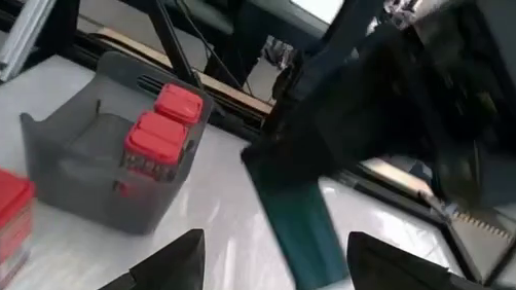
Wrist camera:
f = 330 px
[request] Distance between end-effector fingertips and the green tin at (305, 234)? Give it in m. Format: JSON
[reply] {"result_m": 0.061}
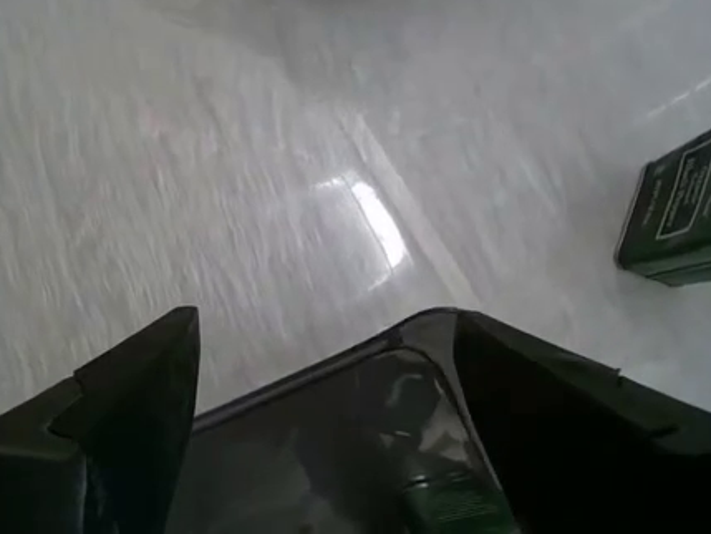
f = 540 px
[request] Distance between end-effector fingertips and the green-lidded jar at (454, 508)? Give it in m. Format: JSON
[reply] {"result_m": 0.174}
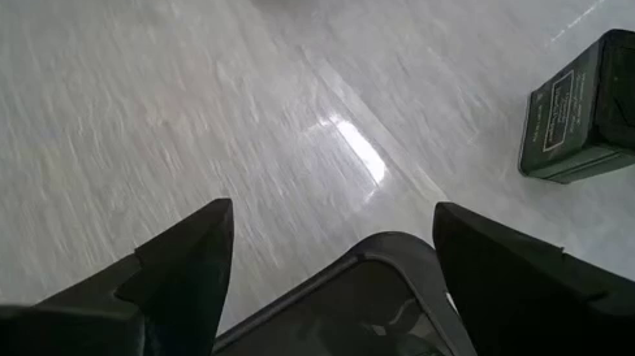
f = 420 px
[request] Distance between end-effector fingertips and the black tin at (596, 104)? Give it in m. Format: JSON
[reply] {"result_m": 0.157}
